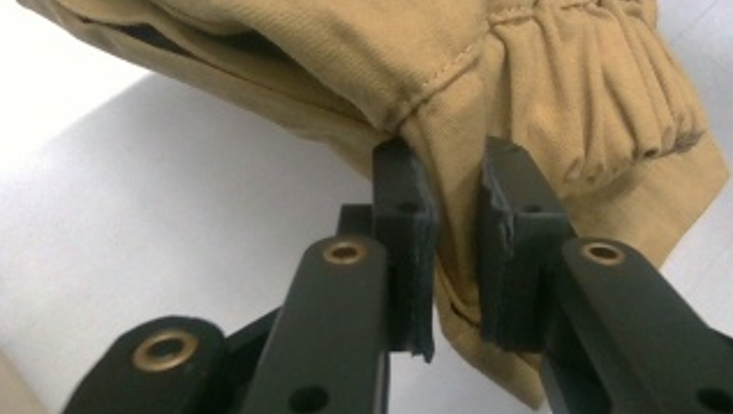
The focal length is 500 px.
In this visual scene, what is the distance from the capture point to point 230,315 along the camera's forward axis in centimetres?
20.7

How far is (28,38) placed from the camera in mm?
258

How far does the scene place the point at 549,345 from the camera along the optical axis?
0.261 feet

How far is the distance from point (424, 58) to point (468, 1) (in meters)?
0.020

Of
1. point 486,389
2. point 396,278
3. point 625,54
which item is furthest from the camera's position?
point 486,389

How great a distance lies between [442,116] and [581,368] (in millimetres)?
55

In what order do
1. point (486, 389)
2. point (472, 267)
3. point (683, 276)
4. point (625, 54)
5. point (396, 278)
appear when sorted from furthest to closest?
1. point (683, 276)
2. point (486, 389)
3. point (625, 54)
4. point (472, 267)
5. point (396, 278)

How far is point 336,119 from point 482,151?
3.5cm

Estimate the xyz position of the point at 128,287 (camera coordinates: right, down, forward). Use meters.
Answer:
(-0.095, 0.033, 0.210)

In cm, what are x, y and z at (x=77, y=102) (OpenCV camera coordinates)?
(-13.2, -4.8, 24.5)

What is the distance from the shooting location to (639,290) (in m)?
0.065

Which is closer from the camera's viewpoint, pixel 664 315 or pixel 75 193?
pixel 664 315

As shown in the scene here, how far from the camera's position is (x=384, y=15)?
0.103 m

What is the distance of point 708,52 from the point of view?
0.279 m

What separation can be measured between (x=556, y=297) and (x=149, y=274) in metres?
0.181

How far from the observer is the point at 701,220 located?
0.234m

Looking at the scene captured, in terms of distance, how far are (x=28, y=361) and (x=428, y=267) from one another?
18.2 cm

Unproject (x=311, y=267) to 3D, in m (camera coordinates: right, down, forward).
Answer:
(-0.008, 0.009, 0.075)

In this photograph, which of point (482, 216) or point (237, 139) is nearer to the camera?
point (482, 216)

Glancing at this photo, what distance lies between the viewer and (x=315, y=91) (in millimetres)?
120

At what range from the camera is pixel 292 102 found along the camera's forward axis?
4.71 inches

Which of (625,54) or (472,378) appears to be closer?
(625,54)

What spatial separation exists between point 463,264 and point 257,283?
5.08 inches
